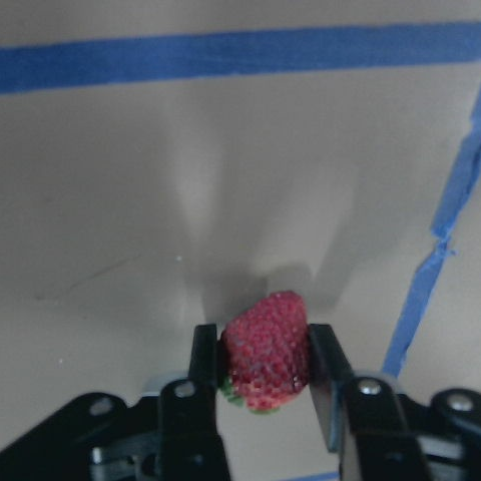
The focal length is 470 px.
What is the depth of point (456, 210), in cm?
14.9
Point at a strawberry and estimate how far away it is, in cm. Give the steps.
Position in the image: (266, 341)
Endpoints: (264, 298), (266, 411)
Size in the image = √((266 − 264)² + (411 − 298)²) = 113 px
Real size ≈ 3.4 cm
Distance = focal length × real size ÷ size in the image = 470 × 3.4 ÷ 113 = 14.1 cm
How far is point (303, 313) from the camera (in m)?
0.150
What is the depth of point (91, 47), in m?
0.100
